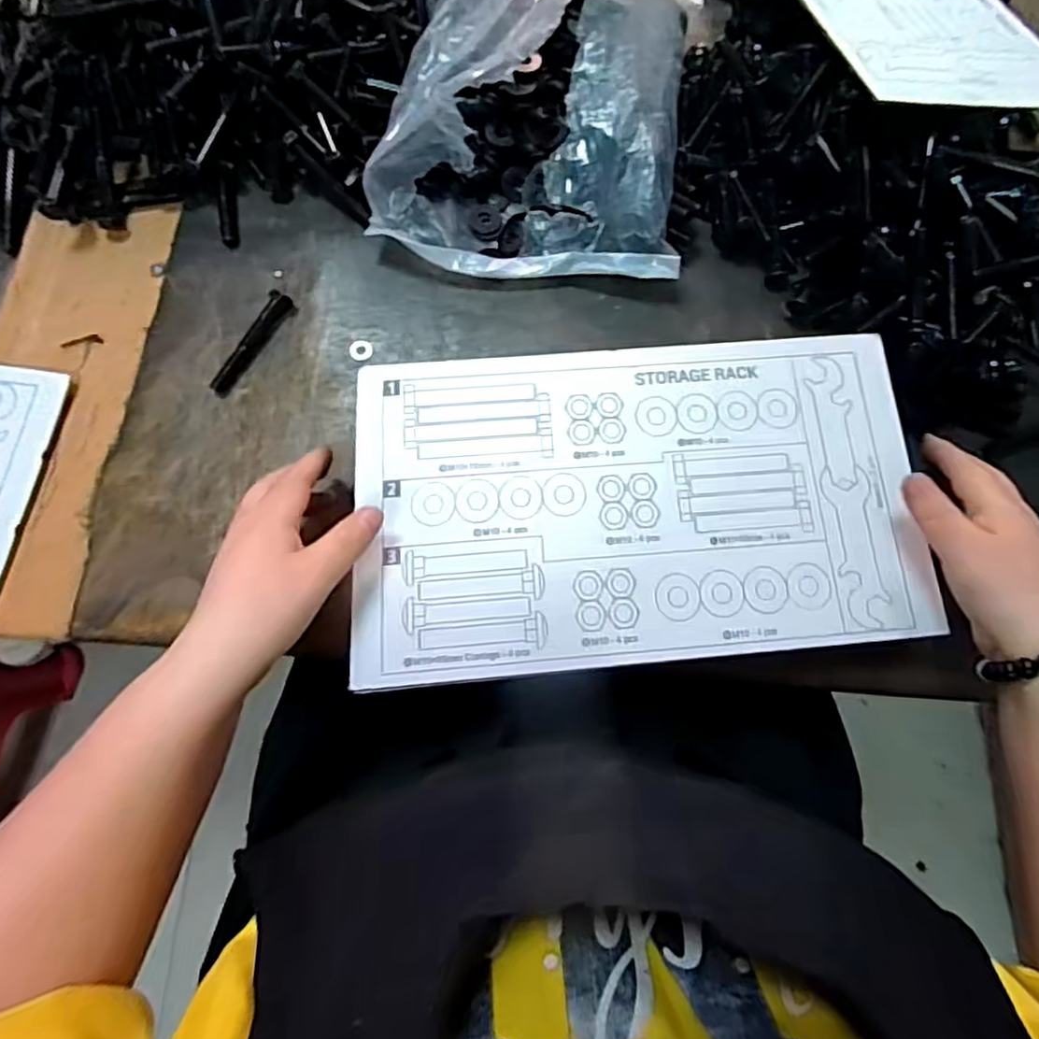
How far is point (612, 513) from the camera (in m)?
0.380
